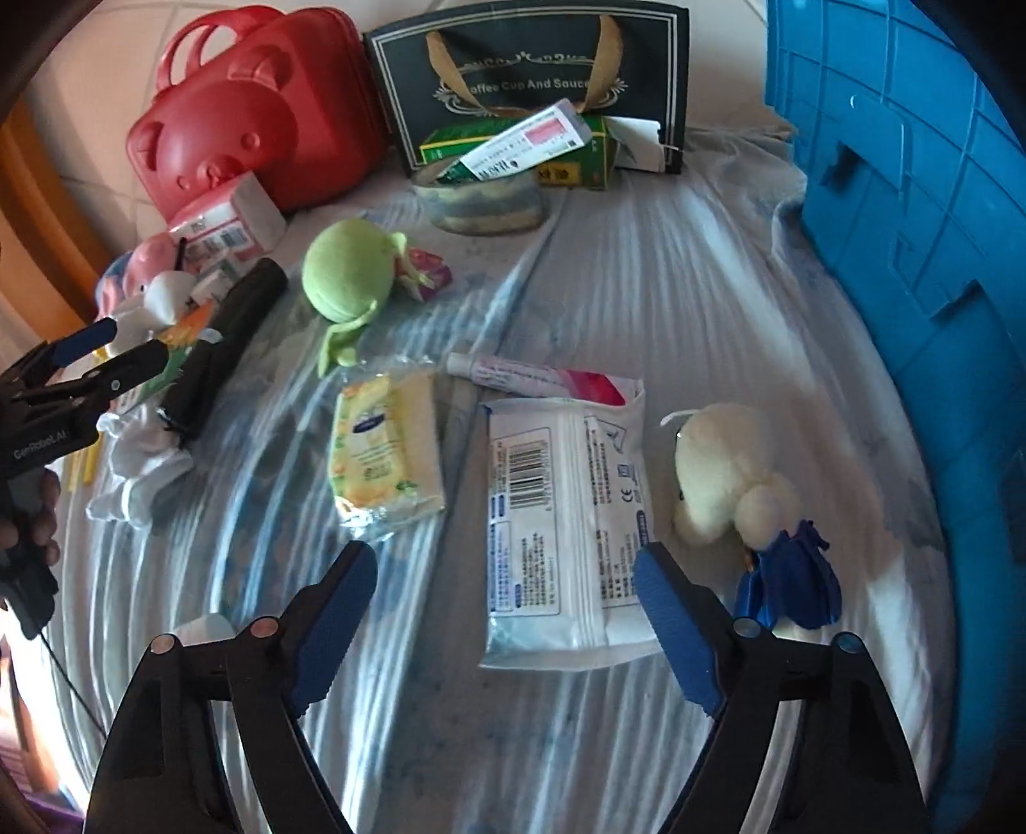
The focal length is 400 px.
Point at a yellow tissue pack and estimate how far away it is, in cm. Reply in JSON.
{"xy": [385, 449], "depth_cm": 16.3}
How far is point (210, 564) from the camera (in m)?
0.167
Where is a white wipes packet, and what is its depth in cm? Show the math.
Pixel: (557, 514)
Opposite edges: (487, 524), (655, 524)
Size in the image = 655 - 487 = 168 px
Real size ≈ 6.4 cm
Depth = focal length * real size / size in the image = 400 * 6.4 / 168 = 15.2 cm
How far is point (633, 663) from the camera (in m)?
0.127
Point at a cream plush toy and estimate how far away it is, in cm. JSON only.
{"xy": [725, 475], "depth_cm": 11.7}
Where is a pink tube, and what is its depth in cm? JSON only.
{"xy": [539, 379], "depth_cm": 18.2}
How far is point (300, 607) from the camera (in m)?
0.075
